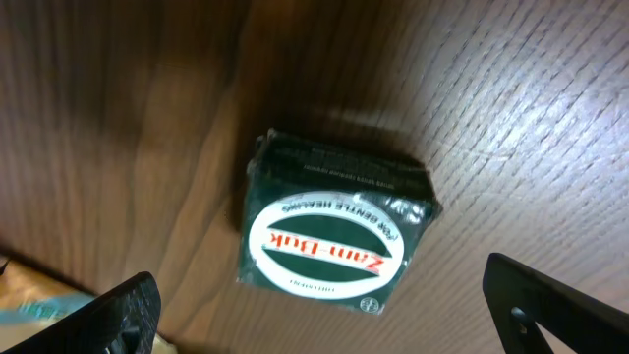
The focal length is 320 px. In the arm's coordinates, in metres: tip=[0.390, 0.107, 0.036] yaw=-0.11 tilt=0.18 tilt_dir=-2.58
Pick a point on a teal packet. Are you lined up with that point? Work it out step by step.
Teal packet: at (341, 205)
Where the gripper would land: (320, 241)
Offset right in the image ≈ 0.007 m
Offset up in the image ≈ 0.017 m
Image right, in the arm's axes = (cos(yaw), sin(yaw)) = (cos(-0.11), sin(-0.11)) = (0.994, -0.110)
Image up, in the arm's axes = (-sin(yaw), cos(yaw)) = (0.110, 0.994)
Move = offset right · image right + offset up · image up = 0.007 · (0.994, -0.110) + 0.017 · (0.110, 0.994) = (0.009, 0.016) m
Target = tip + move = (0.390, 0.107) + (0.009, 0.016) = (0.399, 0.123) m
Length of the move = √(0.009² + 0.016²) = 0.018 m
Lined up (within 0.02 m)? 0.018 < 0.02, so yes
